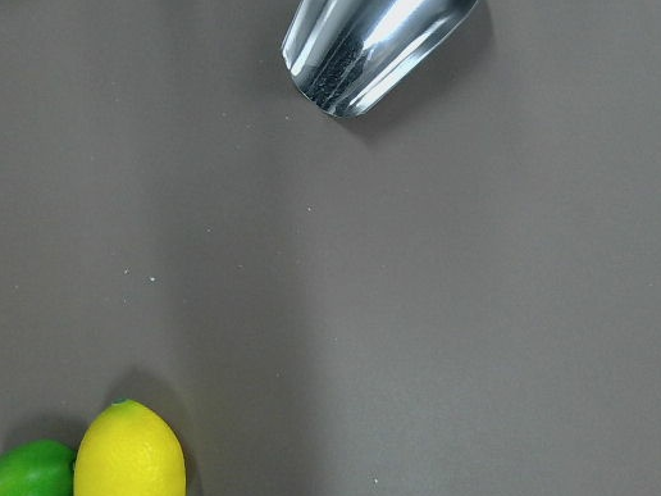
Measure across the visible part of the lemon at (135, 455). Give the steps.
Physical size ~ 6.2 cm
Endpoints: (77, 455), (182, 455)
Apparent size = 182 - 77 = 105 px
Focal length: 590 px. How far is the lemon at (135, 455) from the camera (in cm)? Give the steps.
Depth = focal length * physical size / apparent size = 590 * 6.2 / 105 = 34.8 cm
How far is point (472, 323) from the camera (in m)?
0.385
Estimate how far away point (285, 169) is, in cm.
40.2
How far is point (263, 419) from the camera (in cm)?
39.9
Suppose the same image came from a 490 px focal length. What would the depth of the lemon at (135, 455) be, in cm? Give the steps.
Depth = focal length * physical size / apparent size = 490 * 6.2 / 105 = 28.9 cm
